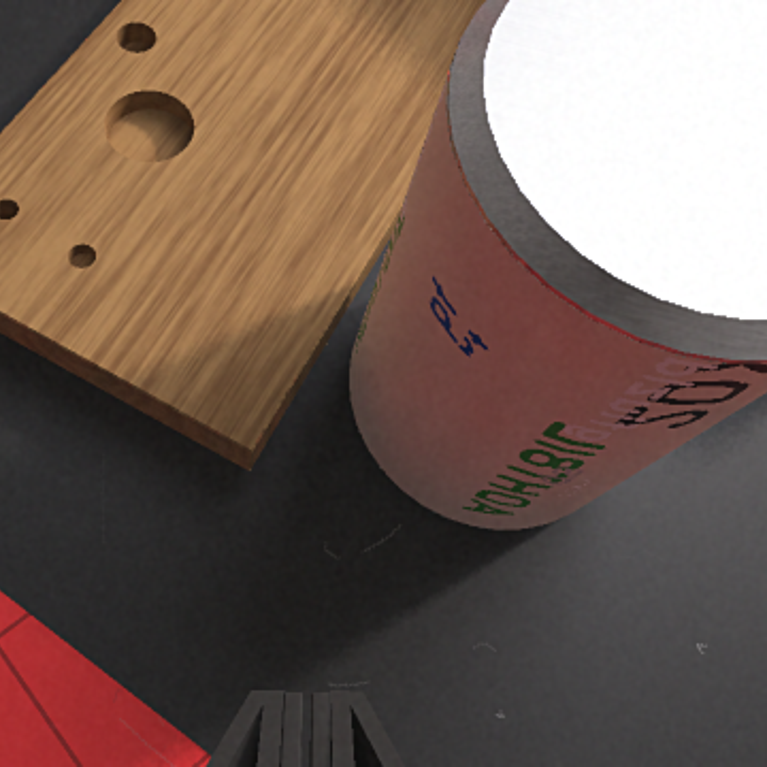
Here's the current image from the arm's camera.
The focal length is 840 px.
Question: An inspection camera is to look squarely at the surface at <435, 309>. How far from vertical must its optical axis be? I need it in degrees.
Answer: Approximately 90 degrees

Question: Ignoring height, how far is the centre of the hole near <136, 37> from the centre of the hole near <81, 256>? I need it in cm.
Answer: Approximately 7.0 centimetres

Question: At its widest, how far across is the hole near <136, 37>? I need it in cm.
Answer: Approximately 1.1 centimetres

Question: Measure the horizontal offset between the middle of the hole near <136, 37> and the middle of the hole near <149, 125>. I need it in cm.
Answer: Approximately 3.0 centimetres

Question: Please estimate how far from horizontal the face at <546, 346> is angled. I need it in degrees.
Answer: Approximately 90 degrees

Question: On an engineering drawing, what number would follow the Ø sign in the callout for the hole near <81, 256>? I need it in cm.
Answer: Approximately 0.7 centimetres

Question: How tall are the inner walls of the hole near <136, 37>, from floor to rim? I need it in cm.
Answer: Approximately 0.7 centimetres

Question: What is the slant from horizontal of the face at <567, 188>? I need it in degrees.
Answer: Approximately 0 degrees

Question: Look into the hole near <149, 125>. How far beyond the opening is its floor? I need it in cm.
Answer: Approximately 0.7 centimetres

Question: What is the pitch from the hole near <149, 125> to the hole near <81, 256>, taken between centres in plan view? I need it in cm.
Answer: Approximately 4.3 centimetres

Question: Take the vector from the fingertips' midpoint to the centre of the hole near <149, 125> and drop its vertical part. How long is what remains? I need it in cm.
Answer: Approximately 15.2 centimetres

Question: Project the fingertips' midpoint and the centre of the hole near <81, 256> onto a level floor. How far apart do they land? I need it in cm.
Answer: Approximately 11.8 centimetres

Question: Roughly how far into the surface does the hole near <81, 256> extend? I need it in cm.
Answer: Approximately 0.4 centimetres

